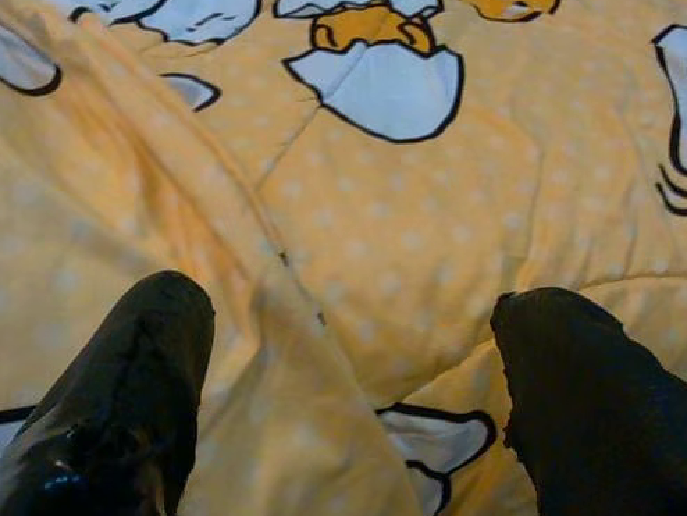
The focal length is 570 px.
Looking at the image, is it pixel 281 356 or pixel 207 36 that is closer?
pixel 281 356

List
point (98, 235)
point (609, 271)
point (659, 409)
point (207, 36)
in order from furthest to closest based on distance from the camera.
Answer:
1. point (207, 36)
2. point (609, 271)
3. point (98, 235)
4. point (659, 409)

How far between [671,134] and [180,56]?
34.0 centimetres

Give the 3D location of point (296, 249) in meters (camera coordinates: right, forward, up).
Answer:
(-0.025, 0.299, 0.004)

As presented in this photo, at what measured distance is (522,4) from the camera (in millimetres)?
503

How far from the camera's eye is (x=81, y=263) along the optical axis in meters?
0.27

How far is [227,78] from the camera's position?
1.265 feet

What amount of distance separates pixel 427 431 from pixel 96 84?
0.873 ft

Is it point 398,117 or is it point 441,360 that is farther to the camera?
point 398,117

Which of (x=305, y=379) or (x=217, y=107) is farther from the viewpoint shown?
(x=217, y=107)

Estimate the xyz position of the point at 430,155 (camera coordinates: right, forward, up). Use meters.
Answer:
(0.053, 0.350, 0.063)

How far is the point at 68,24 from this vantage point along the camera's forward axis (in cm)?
31.6

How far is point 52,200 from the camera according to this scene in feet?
0.87

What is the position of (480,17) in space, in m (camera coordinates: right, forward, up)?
(0.114, 0.478, 0.201)

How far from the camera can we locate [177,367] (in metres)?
0.08

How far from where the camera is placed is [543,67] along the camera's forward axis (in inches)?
16.85

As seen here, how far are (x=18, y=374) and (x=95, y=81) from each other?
0.17 metres

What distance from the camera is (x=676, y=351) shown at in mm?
331

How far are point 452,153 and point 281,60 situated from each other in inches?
5.77

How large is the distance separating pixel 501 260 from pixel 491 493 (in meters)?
0.13

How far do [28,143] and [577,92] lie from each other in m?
0.35

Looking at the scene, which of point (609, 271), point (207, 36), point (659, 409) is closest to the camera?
point (659, 409)

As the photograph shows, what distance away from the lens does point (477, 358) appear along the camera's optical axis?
305mm
